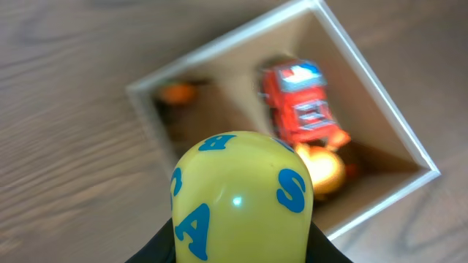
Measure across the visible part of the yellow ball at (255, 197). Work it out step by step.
Physical span ≈ 4.2 cm
Endpoints: (171, 197), (312, 197)
Span in the image = 312 - 171 = 141 px
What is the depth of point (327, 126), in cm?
23.3
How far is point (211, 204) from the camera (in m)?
0.062
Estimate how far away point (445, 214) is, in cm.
27.9
